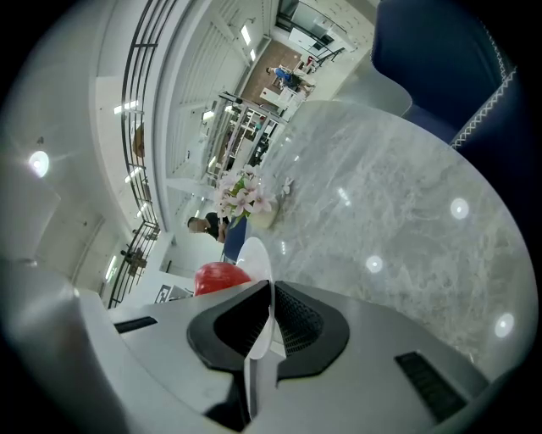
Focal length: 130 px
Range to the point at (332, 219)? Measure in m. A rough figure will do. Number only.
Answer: 0.20
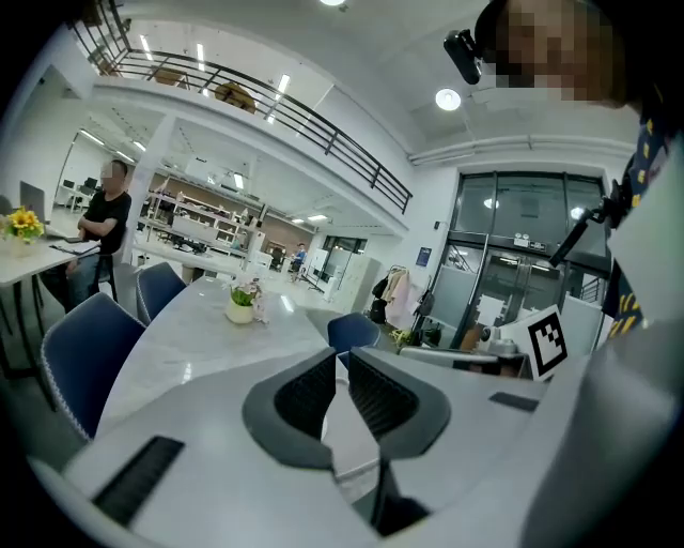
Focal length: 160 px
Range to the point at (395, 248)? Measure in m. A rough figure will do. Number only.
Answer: 4.11
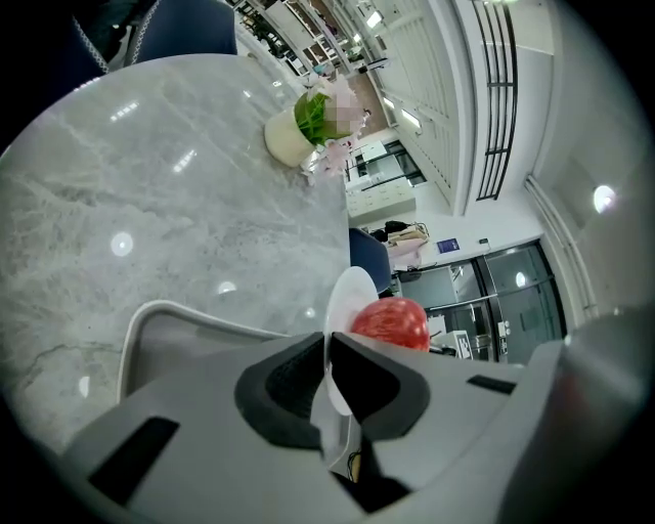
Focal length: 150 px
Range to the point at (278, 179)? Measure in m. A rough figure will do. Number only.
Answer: 0.28
